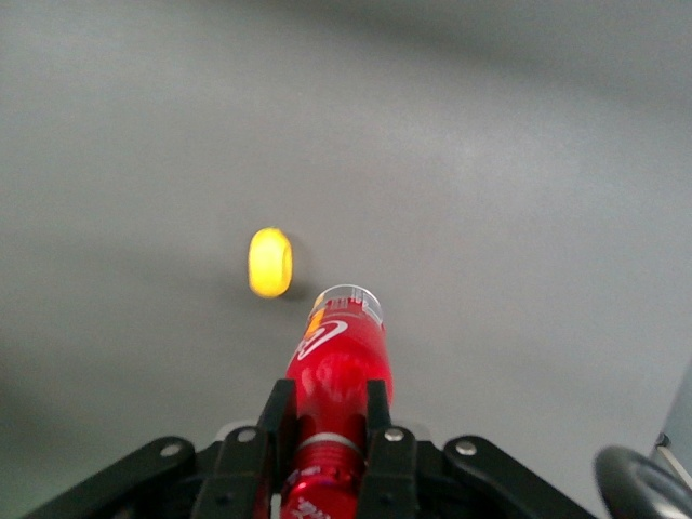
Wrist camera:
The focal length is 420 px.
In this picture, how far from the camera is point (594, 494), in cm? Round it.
About 56 cm.
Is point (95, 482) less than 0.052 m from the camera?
No.
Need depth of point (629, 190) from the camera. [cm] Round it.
About 49 cm.
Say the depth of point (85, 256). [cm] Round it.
About 53 cm.
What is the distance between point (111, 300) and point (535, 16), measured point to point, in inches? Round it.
About 24 in.
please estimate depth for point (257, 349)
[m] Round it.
About 0.54 m.
